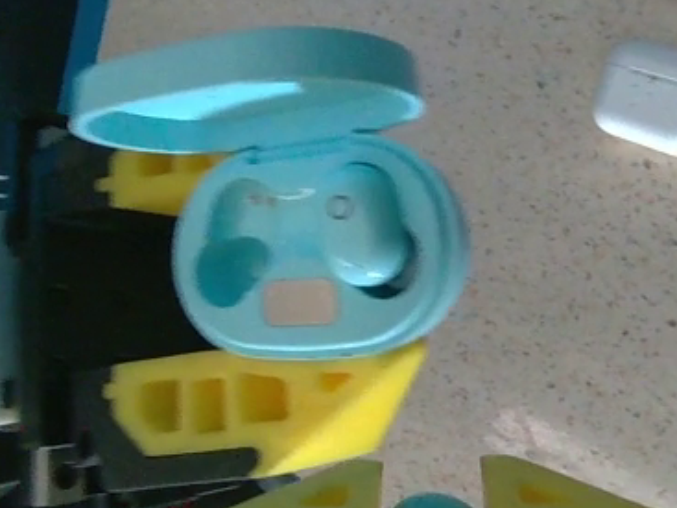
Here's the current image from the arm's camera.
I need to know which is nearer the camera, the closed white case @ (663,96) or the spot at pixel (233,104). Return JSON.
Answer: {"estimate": "spot at pixel (233,104)"}
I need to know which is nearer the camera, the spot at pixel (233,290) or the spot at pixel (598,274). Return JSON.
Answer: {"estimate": "spot at pixel (233,290)"}
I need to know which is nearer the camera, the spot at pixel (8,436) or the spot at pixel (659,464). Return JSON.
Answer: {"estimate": "spot at pixel (8,436)"}
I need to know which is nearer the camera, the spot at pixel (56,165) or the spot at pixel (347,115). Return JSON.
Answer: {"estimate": "spot at pixel (347,115)"}
